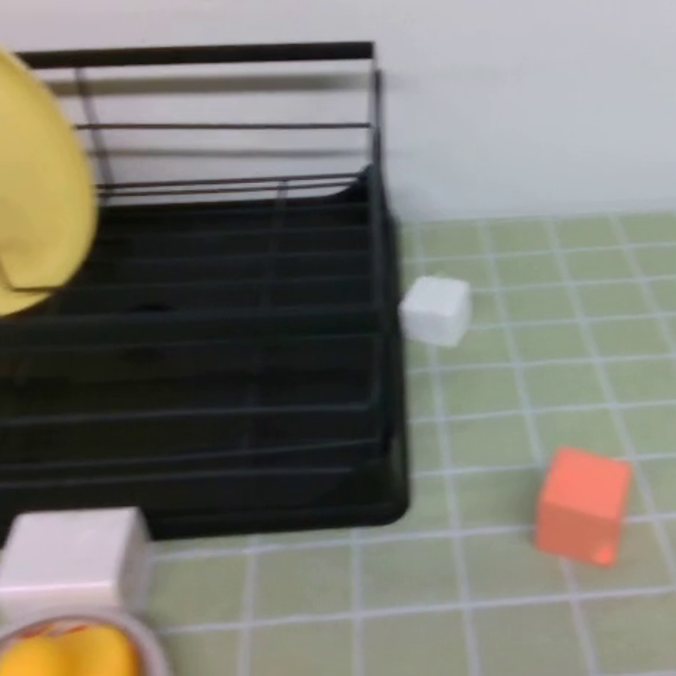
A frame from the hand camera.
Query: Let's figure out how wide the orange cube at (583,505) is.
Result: The real width of the orange cube at (583,505) is roughly 3.7 centimetres.
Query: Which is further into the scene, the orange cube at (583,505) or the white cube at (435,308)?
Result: Depth comparison of the orange cube at (583,505) and the white cube at (435,308): the farther is the white cube.
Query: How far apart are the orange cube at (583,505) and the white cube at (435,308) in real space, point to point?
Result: The actual distance between the orange cube at (583,505) and the white cube at (435,308) is close to 17.3 centimetres.
